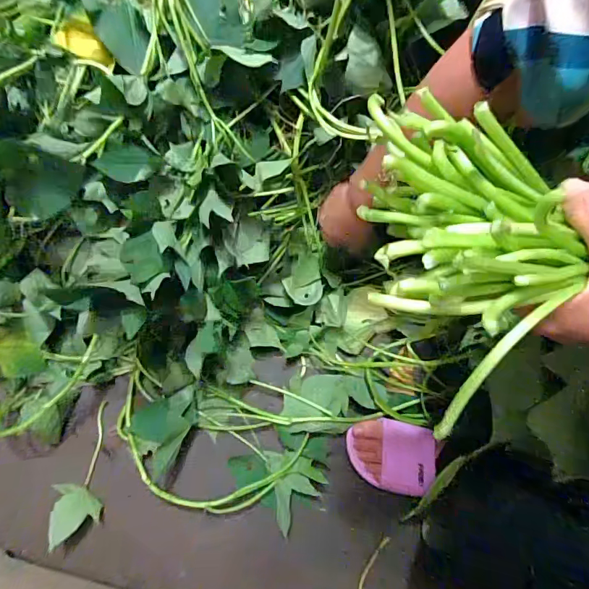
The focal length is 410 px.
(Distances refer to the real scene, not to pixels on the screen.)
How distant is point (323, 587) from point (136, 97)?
2.188 ft

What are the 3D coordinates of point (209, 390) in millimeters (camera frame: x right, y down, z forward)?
(-124, 140, 598)

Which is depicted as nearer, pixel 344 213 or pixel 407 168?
pixel 407 168

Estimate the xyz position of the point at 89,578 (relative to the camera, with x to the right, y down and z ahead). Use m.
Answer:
(-0.262, 0.362, 0.522)

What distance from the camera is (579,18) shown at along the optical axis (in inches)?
8.87

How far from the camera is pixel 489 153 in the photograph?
19.8cm

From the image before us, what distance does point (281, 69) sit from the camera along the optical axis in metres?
0.459

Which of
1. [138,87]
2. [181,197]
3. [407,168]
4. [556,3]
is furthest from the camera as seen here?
[181,197]

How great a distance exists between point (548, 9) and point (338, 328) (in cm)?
43.5

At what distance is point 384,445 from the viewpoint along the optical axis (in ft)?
1.800

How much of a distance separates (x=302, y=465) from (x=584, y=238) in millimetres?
465

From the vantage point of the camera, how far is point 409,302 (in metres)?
0.198

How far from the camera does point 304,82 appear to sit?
0.462 m

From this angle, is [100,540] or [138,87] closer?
[138,87]

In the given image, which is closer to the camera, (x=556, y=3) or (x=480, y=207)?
(x=480, y=207)

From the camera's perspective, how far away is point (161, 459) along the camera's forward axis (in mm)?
538

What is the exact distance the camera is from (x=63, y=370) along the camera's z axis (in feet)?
2.006

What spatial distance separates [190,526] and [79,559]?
147 mm

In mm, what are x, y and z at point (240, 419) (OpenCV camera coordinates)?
(-79, 183, 598)

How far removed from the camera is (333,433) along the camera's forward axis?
1.902ft

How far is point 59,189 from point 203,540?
51.6 cm

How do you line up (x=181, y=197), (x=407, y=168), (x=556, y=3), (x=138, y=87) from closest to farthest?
(x=407, y=168) → (x=556, y=3) → (x=138, y=87) → (x=181, y=197)

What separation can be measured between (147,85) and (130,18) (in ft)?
0.322
